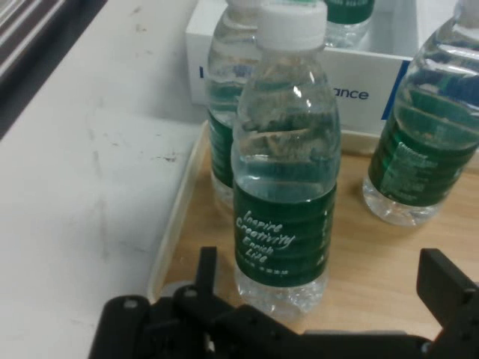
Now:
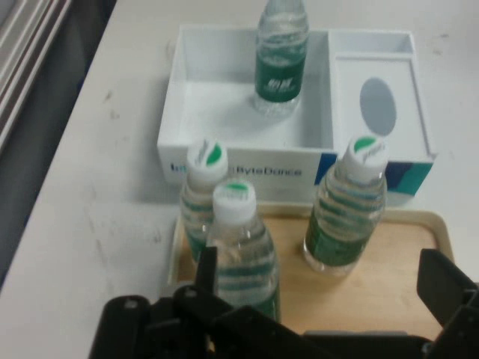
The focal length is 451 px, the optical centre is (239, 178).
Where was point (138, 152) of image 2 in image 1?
[162, 66]
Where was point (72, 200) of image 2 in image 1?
[74, 106]
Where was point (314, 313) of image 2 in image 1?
[372, 268]
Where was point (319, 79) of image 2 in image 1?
[391, 13]
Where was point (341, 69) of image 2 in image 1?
out of view
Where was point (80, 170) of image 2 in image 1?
[90, 78]
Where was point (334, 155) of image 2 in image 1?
hidden
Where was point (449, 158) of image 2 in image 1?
out of view
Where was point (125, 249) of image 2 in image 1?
[129, 165]
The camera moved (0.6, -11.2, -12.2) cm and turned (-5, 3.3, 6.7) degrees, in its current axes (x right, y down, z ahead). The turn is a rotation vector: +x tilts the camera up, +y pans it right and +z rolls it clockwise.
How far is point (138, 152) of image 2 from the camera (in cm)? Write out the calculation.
In image 1: (162, 66)
Lens distortion: small
Without the rotation = (162, 66) rotated by (5, -3.3, -6.7) degrees = (117, 33)
Disparity in y = 33 - 152 = -119 px
Pixels from centre = 33 - 178 = -145 px
Depth = (focal length × move down - pixels from centre × move ahead) / disparity = (451 × (-11.2) - (-145) × (-12.2)) / (-119) = (-5051.2 - 1769) / (-119) = -6820.2 / (-119) = 57.3 cm
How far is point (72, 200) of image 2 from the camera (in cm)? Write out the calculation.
In image 1: (74, 106)
Lens distortion: small
Without the rotation = (74, 106) rotated by (5, -3.3, -6.7) degrees = (31, 85)
Disparity in y = 85 - 200 = -115 px
Pixels from centre = 85 - 178 = -93 px
Depth = (focal length × move down - pixels from centre × move ahead) / disparity = (451 × (-11.2) - (-93) × (-12.2)) / (-115) = (-5051.2 - 1134.6) / (-115) = -6185.8 / (-115) = 53.8 cm
